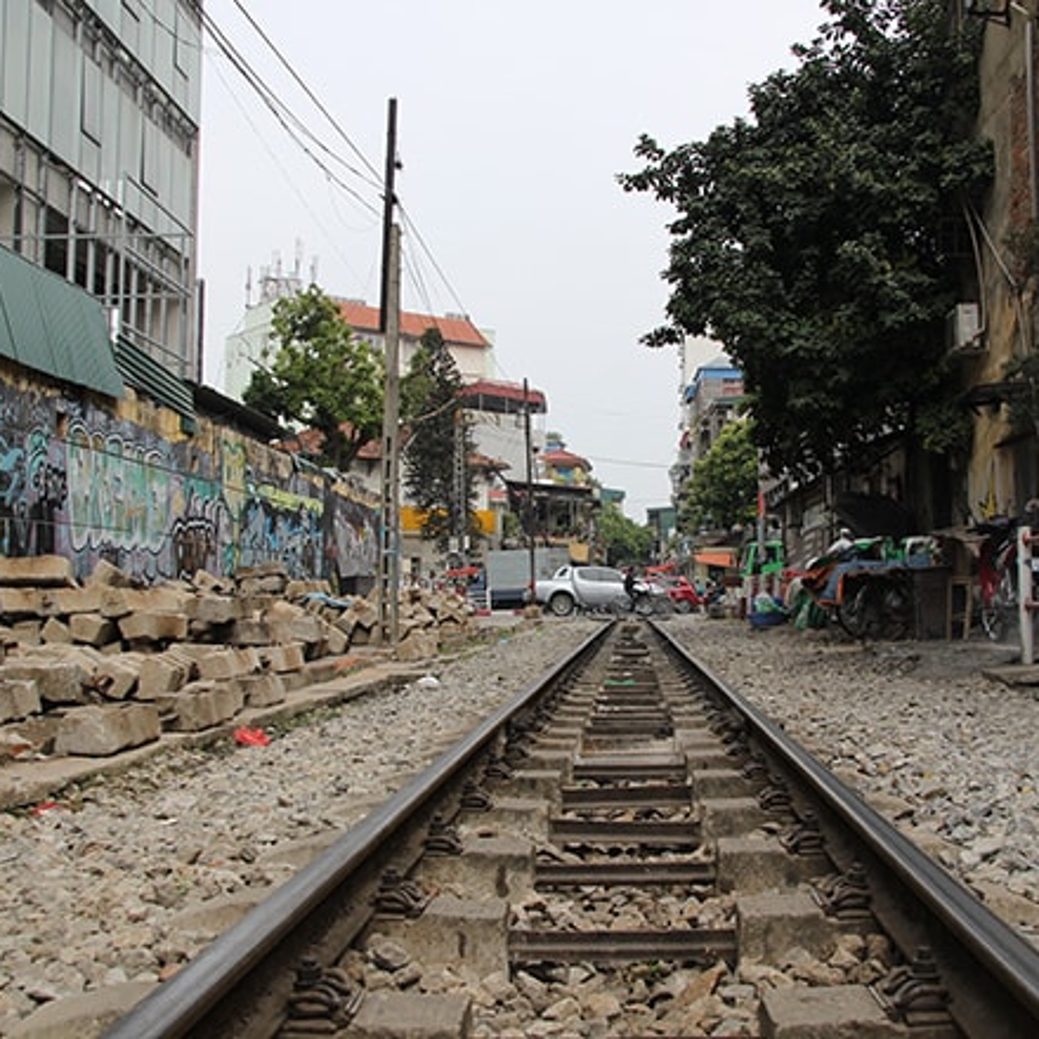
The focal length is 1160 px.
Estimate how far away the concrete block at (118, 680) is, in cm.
768.0
